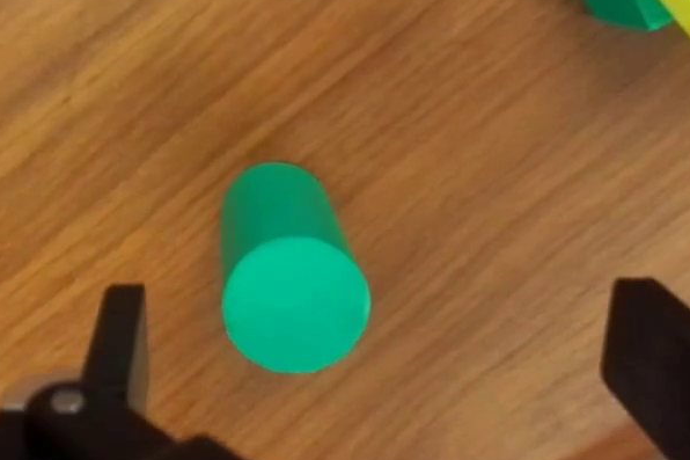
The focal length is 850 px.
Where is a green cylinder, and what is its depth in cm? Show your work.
Position in the image: (296, 294)
Opposite edges: (224, 269), (357, 266)
Size in the image = sqrt((357 - 224)^2 + (269 - 266)^2) = 133 px
Actual size: about 2.6 cm
Depth = focal length * actual size / size in the image = 850 * 2.6 / 133 = 16.6 cm
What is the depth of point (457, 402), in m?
0.24
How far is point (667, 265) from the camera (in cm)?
23.1
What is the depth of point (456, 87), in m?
0.22
